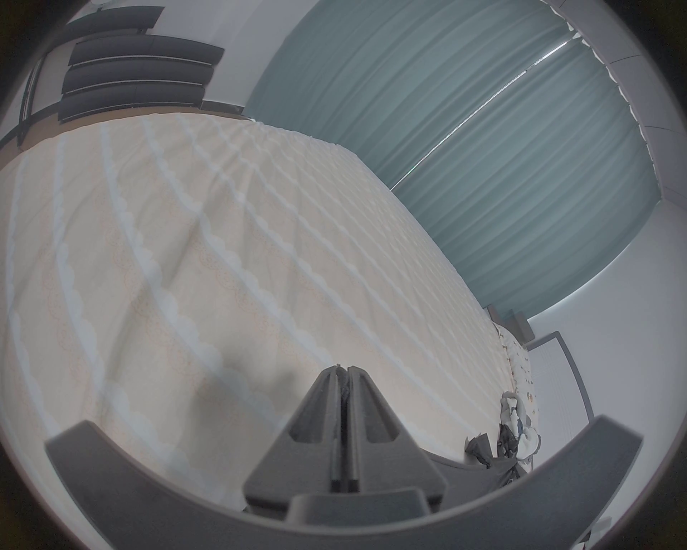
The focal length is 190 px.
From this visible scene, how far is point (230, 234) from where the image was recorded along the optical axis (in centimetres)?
19.3

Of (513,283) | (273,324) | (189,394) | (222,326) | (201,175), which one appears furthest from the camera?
(513,283)

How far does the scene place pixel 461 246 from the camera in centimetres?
130.9

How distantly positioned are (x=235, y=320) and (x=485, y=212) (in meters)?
1.59

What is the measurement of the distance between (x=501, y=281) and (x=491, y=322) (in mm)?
458

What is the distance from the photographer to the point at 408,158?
3.874 ft

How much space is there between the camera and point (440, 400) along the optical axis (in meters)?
0.28

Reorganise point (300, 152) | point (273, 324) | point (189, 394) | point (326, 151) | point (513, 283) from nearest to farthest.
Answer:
point (189, 394) < point (273, 324) < point (300, 152) < point (326, 151) < point (513, 283)

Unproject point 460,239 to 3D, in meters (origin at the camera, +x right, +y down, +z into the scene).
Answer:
(0.920, -0.279, 1.288)

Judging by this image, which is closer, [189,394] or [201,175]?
[189,394]

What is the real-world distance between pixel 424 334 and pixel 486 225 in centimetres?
131.8

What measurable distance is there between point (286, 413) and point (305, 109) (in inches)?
76.91

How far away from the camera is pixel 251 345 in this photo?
0.15 metres

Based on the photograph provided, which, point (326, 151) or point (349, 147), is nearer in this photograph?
point (326, 151)

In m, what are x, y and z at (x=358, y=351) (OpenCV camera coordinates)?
(0.020, 0.097, 0.225)

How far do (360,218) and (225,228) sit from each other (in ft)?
1.10

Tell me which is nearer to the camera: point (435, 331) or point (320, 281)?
point (320, 281)

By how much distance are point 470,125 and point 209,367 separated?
5.512 ft

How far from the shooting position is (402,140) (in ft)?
3.73

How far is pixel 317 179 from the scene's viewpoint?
428 millimetres

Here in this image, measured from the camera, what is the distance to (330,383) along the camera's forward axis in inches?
3.06

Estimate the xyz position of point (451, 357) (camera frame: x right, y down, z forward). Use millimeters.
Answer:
(260, 197, 385)

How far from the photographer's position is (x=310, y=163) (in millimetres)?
468
